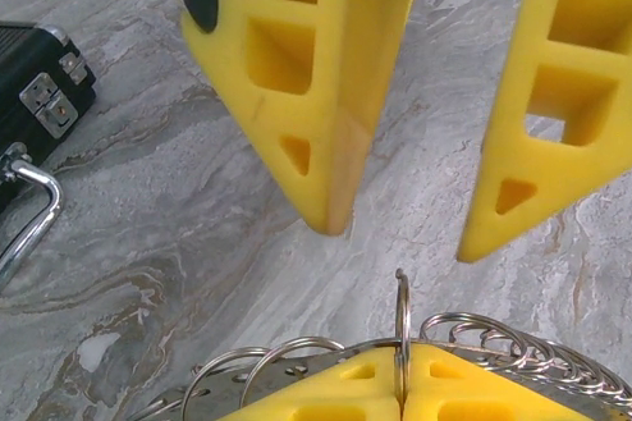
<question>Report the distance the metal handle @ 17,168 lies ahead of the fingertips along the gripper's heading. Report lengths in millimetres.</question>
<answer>213 millimetres</answer>
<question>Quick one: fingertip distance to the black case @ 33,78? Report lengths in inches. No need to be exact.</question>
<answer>14 inches</answer>
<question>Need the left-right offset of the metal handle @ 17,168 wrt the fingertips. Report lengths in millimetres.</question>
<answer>left by 237 millimetres</answer>
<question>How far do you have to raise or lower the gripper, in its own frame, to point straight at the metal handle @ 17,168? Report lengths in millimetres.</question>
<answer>down by 50 millimetres</answer>
